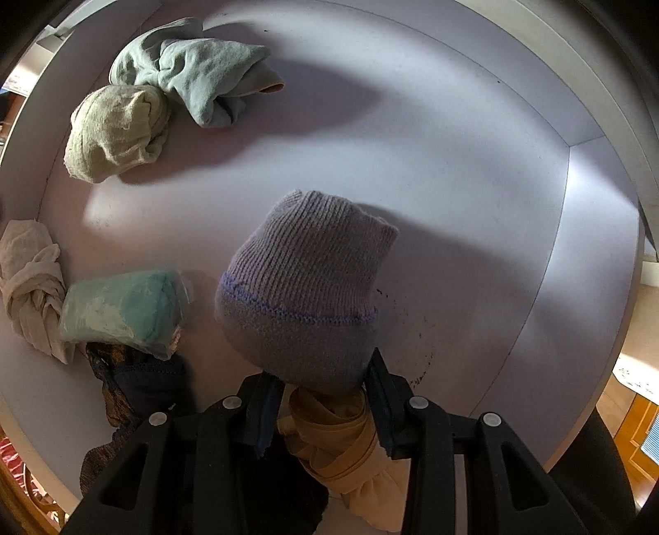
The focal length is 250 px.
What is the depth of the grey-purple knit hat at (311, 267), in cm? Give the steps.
Physical size ≈ 6.9 cm
Endpoints: (278, 377), (333, 196)
Size in the image = √((333 − 278)² + (377 − 196)²) = 189 px
Distance = focal length × physical size ÷ size in the image = 250 × 6.9 ÷ 189 = 9.1 cm
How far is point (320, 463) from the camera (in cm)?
9.3
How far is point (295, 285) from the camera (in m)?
0.090
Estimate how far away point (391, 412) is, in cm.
7.3
